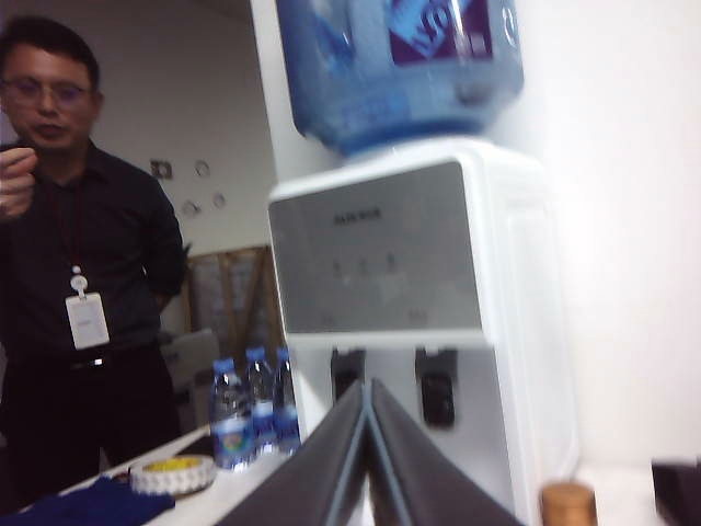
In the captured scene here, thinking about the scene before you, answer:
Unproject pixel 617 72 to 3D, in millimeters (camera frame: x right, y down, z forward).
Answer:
(297, -215, 571)

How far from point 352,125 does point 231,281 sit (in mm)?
1898

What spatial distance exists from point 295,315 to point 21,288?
701 mm

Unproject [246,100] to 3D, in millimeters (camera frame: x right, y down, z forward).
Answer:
(-671, -986, 3054)

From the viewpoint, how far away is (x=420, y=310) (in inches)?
18.37

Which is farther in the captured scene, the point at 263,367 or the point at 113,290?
the point at 113,290

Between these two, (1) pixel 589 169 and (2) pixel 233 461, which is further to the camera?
(2) pixel 233 461

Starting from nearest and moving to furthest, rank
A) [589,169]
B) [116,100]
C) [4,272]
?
1. [589,169]
2. [4,272]
3. [116,100]

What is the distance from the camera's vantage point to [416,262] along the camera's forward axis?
0.457 metres

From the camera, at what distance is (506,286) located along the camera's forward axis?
442mm

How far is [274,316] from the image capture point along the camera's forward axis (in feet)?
7.266

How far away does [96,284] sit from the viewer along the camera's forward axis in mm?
1026

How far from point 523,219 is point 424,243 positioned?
0.119 m

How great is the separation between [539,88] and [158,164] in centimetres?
241.0

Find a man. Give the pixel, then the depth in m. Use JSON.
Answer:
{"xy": [82, 275], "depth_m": 1.003}

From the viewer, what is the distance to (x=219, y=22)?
9.639 ft

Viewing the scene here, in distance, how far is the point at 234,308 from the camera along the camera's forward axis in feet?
7.591

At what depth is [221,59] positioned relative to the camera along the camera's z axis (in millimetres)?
2945
